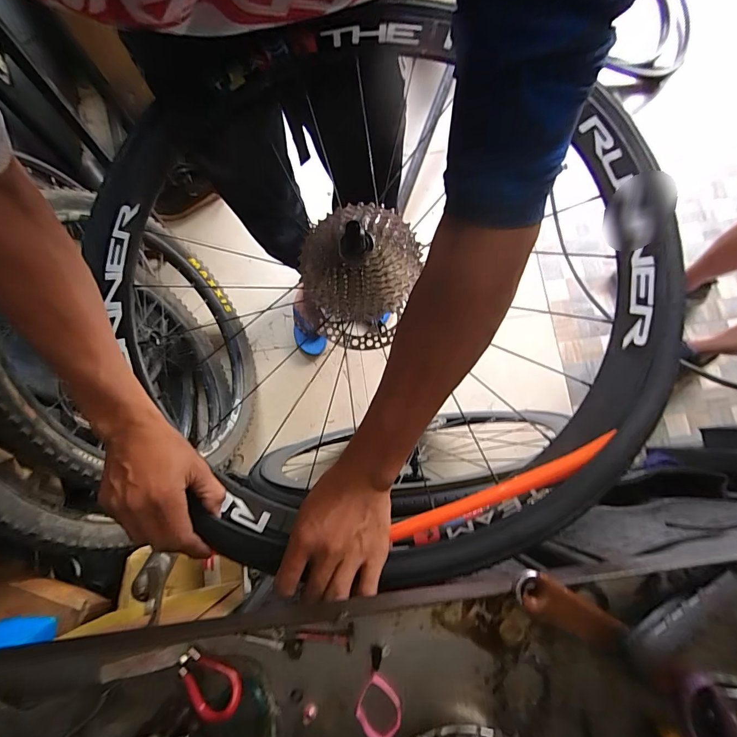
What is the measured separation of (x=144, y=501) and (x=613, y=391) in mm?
471

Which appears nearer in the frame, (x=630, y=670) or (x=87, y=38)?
(x=630, y=670)

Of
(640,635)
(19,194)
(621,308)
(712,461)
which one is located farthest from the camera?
(712,461)

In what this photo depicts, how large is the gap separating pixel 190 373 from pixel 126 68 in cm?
79.8

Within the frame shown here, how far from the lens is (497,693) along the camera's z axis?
0.913ft

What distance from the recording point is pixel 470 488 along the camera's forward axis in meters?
0.507

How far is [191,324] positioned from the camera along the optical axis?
3.648 feet

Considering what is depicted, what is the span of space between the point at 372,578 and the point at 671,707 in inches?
8.80

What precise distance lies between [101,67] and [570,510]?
1417 mm

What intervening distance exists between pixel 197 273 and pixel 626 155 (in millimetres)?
992

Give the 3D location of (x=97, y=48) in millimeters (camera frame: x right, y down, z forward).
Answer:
(-681, -790, 1017)

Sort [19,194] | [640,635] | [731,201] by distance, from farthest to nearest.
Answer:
[731,201]
[19,194]
[640,635]

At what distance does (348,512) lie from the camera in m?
0.347

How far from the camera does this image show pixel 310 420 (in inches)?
44.69

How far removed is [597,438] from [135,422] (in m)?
0.454

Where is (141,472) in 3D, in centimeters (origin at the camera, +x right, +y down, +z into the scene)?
(-21.3, 9.8, 35.3)

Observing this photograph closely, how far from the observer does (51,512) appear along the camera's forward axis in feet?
2.091

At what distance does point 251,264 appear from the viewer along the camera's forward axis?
49.29 inches

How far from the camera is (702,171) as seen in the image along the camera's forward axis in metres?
1.449

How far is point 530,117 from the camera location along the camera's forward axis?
25.0cm

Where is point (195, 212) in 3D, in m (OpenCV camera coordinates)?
(-0.548, -0.481, 1.257)

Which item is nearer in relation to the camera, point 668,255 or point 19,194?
point 19,194

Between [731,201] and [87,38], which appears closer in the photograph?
[87,38]
